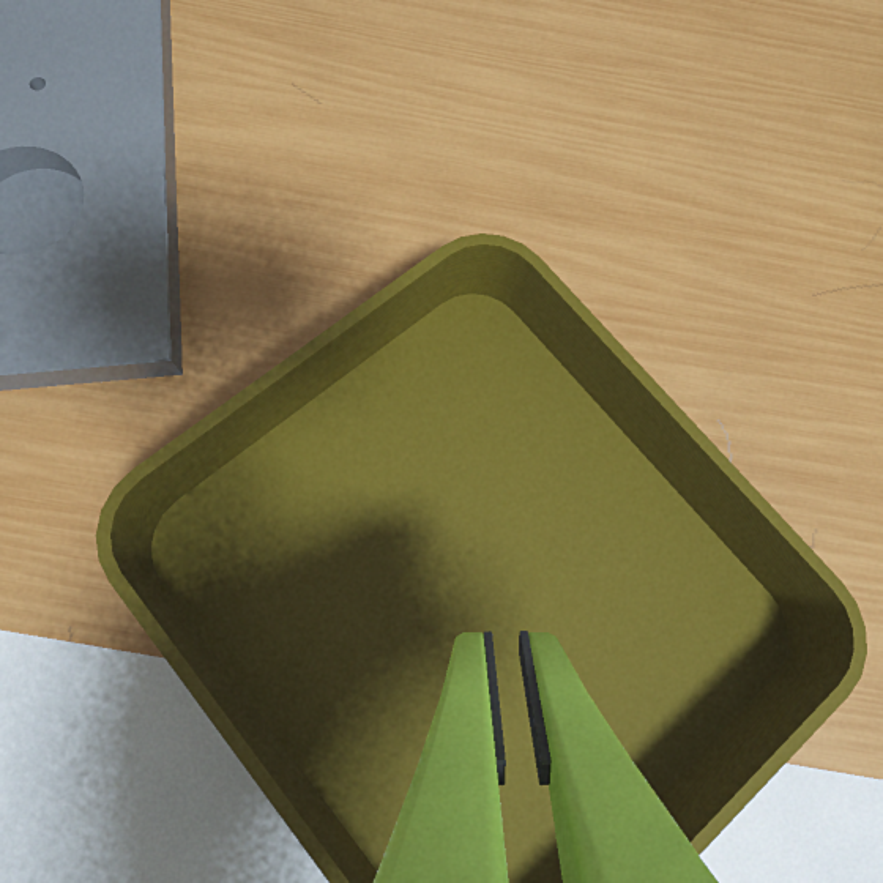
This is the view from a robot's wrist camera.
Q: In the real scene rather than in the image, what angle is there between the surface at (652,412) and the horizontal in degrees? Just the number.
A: 90
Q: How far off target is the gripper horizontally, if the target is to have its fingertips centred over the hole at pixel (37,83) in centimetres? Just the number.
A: 20.1
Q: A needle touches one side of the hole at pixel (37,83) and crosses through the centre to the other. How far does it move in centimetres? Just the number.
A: 0.5
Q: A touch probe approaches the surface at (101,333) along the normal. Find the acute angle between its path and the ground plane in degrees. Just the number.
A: 90
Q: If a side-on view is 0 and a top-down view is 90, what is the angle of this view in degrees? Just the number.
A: 75
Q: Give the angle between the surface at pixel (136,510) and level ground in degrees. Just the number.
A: 90
